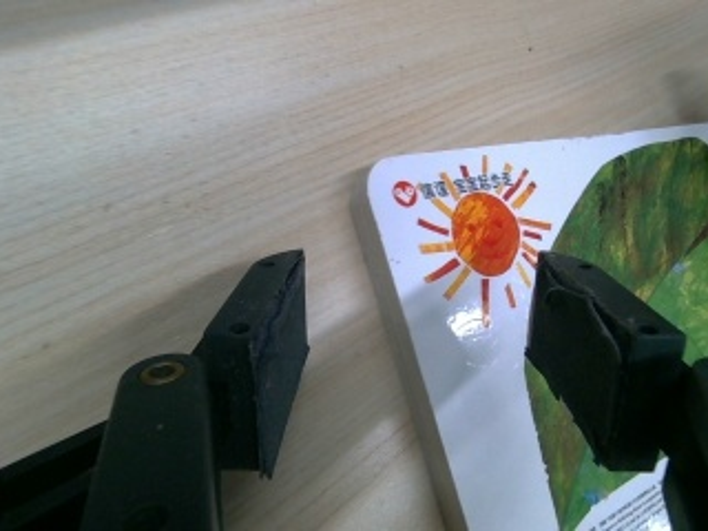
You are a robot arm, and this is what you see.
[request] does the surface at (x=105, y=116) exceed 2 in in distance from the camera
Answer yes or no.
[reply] Yes
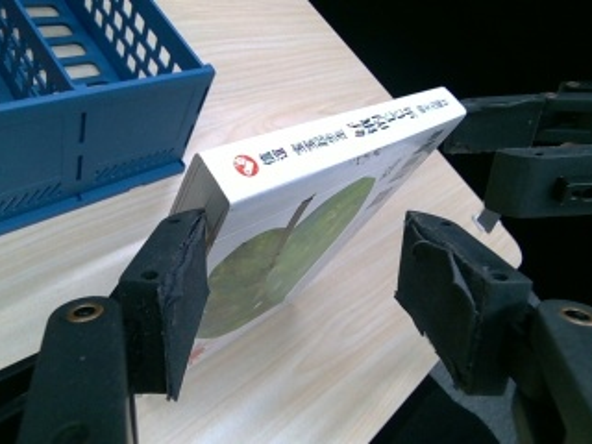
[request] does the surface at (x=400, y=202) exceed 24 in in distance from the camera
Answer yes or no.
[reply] No
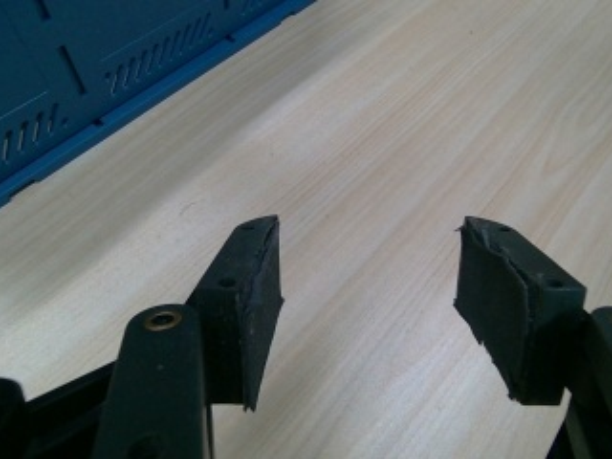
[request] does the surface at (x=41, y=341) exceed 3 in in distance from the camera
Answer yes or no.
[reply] Yes
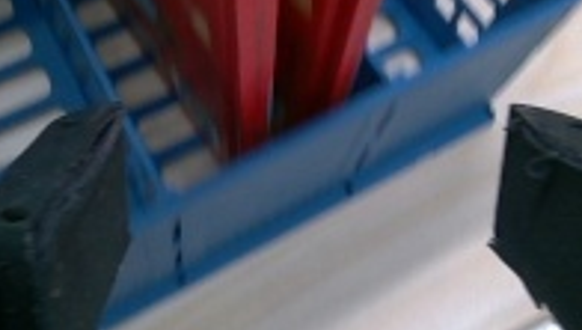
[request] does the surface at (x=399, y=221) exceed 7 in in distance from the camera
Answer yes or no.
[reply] Yes
